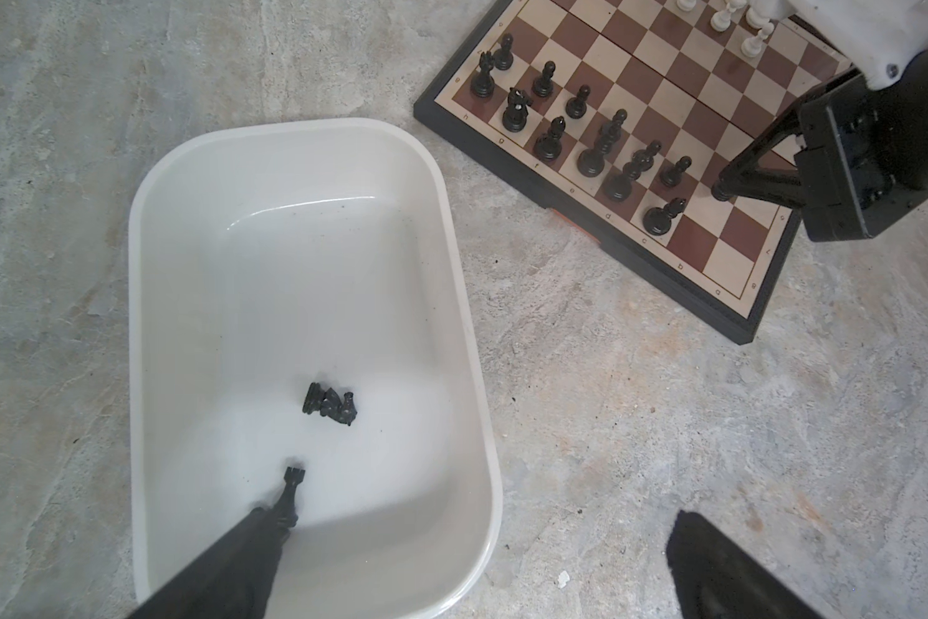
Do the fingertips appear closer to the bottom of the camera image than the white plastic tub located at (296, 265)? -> yes
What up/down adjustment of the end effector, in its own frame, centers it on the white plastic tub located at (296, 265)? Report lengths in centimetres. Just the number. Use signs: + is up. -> -2.2
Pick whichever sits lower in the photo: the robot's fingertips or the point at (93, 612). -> the point at (93, 612)
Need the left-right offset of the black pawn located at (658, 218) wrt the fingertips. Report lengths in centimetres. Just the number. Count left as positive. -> -13.6
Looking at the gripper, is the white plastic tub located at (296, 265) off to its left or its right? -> left
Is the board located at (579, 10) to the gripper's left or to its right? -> right
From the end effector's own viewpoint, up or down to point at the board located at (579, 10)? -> up
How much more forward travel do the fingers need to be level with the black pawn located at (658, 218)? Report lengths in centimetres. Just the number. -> 22.7
